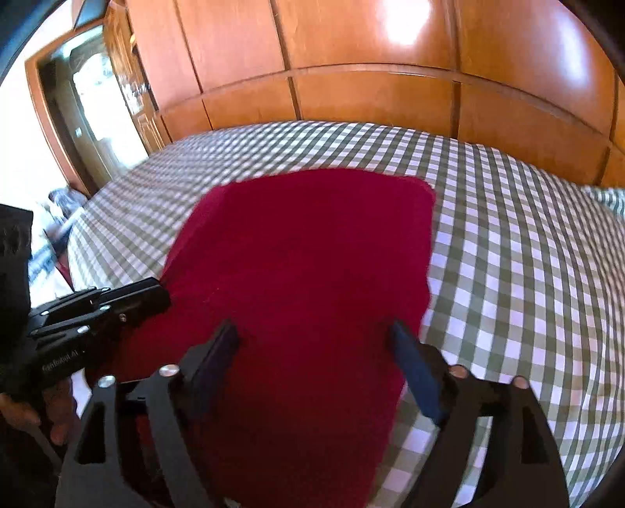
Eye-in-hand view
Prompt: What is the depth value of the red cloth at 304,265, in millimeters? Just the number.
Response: 148

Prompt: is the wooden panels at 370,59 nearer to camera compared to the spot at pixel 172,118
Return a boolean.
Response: true

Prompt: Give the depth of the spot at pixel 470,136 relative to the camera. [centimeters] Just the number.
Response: 37.8

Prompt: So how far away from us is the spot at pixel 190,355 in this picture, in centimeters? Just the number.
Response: 8.0

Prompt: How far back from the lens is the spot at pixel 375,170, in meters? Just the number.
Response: 0.304

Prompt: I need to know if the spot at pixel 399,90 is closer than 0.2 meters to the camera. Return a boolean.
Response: false

